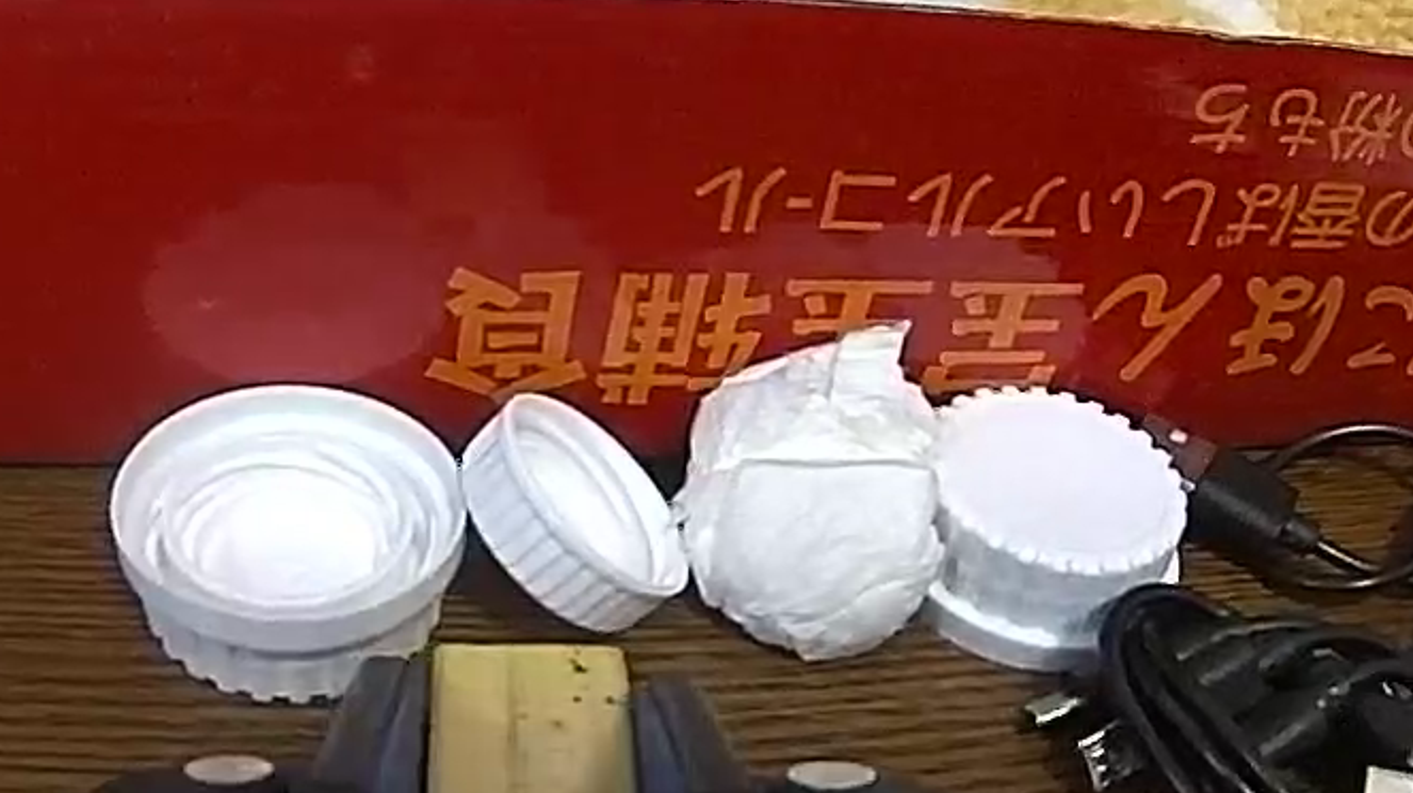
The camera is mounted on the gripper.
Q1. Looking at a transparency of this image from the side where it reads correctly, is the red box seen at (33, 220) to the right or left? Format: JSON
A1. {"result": "left"}

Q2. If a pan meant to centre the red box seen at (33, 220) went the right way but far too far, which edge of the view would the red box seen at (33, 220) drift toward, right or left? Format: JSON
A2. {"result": "right"}

